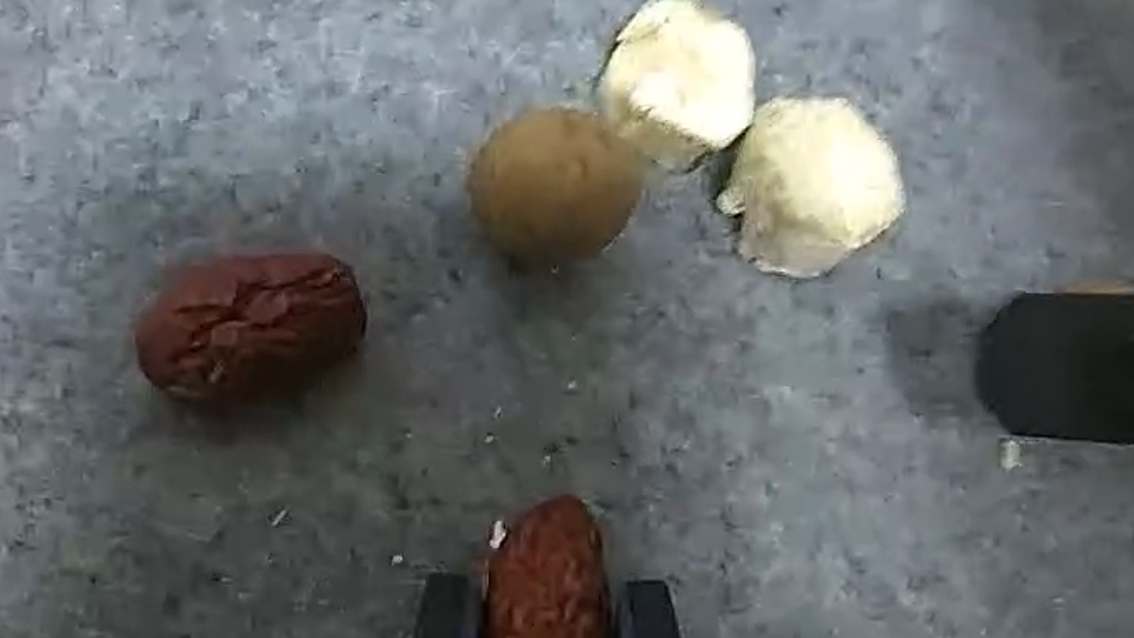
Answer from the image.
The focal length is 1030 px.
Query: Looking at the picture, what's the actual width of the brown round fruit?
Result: 2.2 cm
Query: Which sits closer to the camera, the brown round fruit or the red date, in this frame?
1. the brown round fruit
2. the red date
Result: 2
